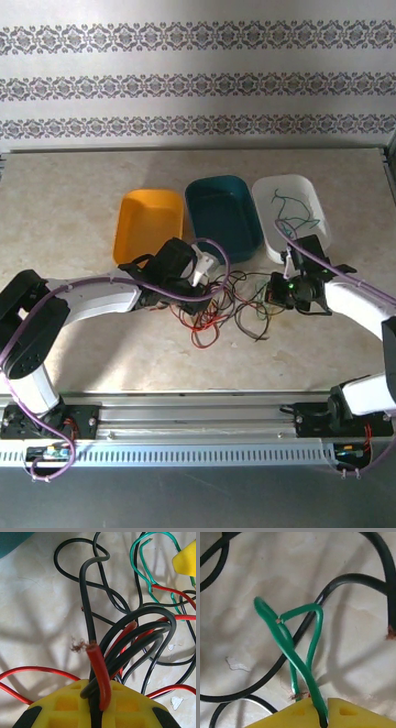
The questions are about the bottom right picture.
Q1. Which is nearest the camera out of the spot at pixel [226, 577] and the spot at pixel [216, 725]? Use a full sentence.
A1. Of the spot at pixel [226, 577] and the spot at pixel [216, 725], the lower depth value goes to the spot at pixel [226, 577].

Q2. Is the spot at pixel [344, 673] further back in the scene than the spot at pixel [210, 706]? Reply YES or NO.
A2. NO

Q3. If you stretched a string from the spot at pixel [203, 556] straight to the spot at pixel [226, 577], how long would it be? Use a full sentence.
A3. The direct distance between the spot at pixel [203, 556] and the spot at pixel [226, 577] works out to 1.5 centimeters.

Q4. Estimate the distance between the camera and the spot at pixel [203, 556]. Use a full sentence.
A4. The spot at pixel [203, 556] appears at a camera distance of 12.7 centimeters.

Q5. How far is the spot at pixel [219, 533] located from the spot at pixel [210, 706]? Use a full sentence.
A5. The segment joining the spot at pixel [219, 533] and the spot at pixel [210, 706] has a length of 9.9 centimeters.

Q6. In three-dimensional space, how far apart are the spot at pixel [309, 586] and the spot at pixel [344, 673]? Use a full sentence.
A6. Going straight from the spot at pixel [309, 586] to the spot at pixel [344, 673] covers 4.0 centimeters.

